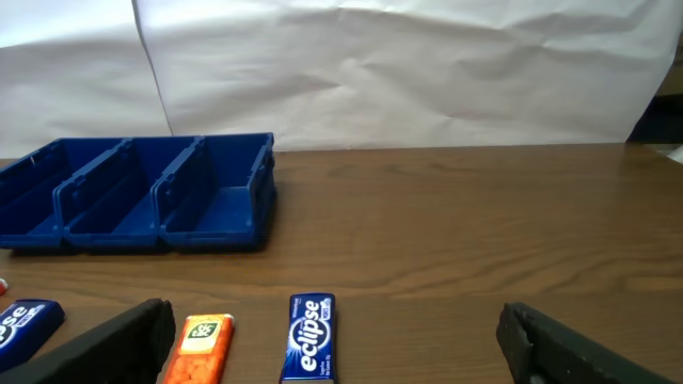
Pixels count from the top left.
Which one, the orange box seen at column 200, row 353 or the blue mint box seen at column 32, row 318, is farther from the gripper's fingertips? Answer: The blue mint box.
When the orange box seen at column 200, row 353 is moved to the blue pack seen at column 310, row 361, does it go right or left in the photo? Answer: Right.
